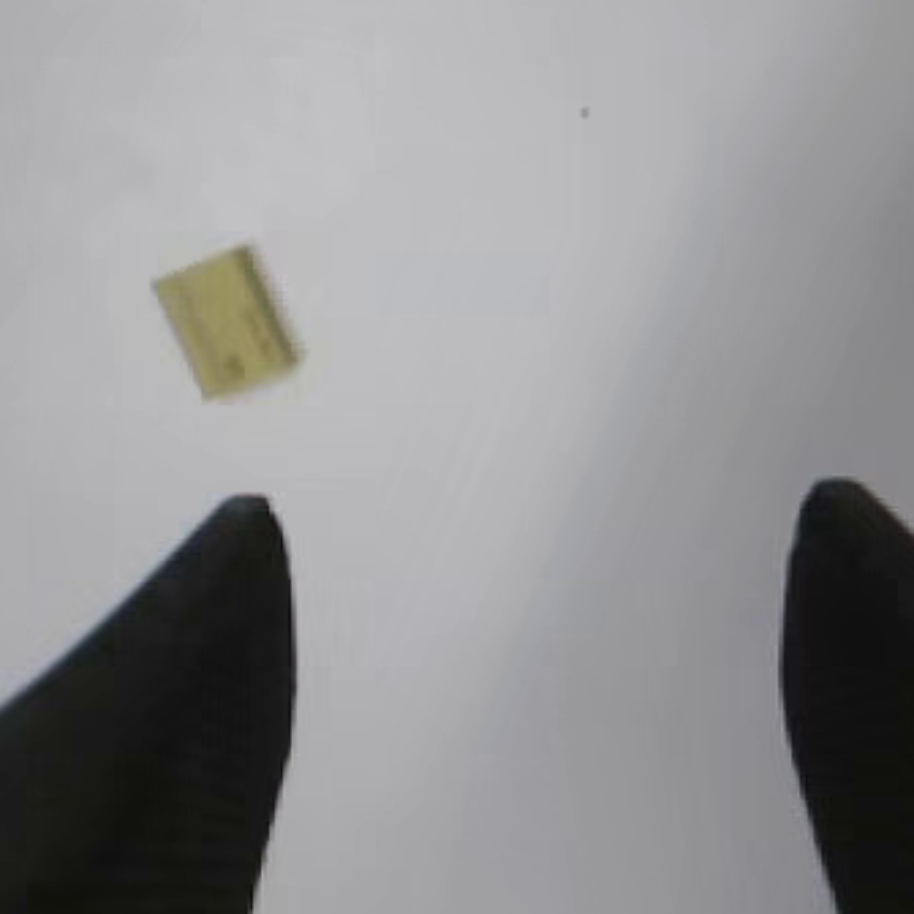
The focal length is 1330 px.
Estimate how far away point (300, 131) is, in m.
0.31
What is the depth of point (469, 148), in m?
0.31
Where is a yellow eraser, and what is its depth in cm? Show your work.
Position in the image: (232, 333)
Edge pixels: (200, 261), (255, 385)
Size in the image = sqrt((255 - 200)**2 + (385 - 261)**2) = 136 px
Physical size ~ 3.2 cm
Distance from the camera = focal length * physical size / size in the image = 1330 * 3.2 / 136 = 31.3 cm
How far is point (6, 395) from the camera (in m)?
0.32
